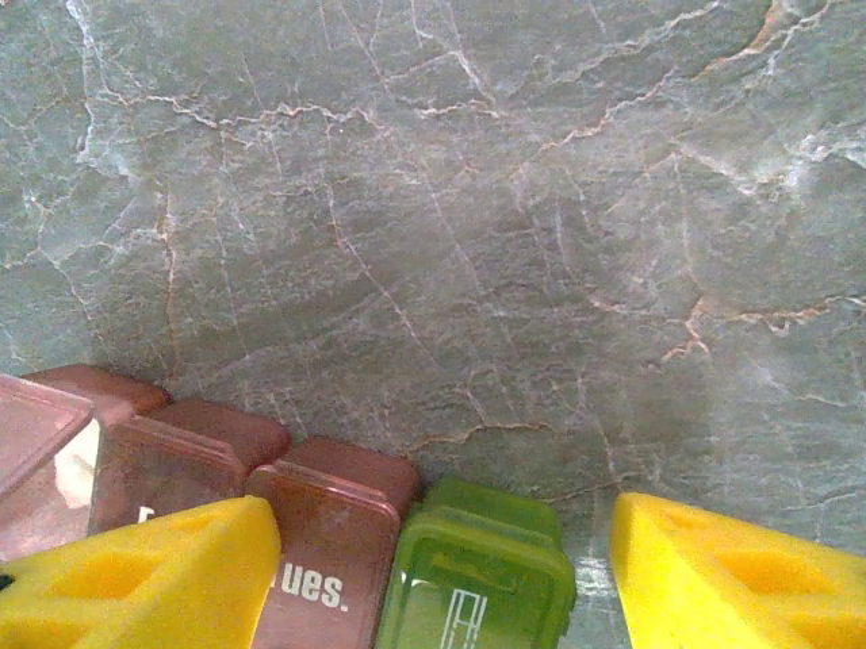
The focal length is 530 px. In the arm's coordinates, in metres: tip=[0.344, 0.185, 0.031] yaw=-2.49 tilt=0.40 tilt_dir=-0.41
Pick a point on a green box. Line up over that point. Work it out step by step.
Green box: at (474, 588)
Where the gripper would land: (440, 518)
Gap right in the picture ≈ 0.007 m
Gap up in the picture ≈ -0.007 m
Picture right, in the arm's axes = (cos(yaw), sin(yaw)) = (cos(-2.49), sin(-2.49)) = (-0.795, -0.606)
Picture up, in the arm's axes = (-sin(yaw), cos(yaw)) = (0.606, -0.795)
Move = gap right · picture right + gap up · picture up = 0.007 · (-0.795, -0.606) + (-0.007) · (0.606, -0.795) = (-0.010, 0.001) m
New position = tip + move = (0.344, 0.185) + (-0.010, 0.001) = (0.334, 0.186) m
Distance to move = √((-0.010)² + 0.001²) = 0.010 m
Lined up to begin with (within 0.02 m)? 0.010 < 0.02, so yes
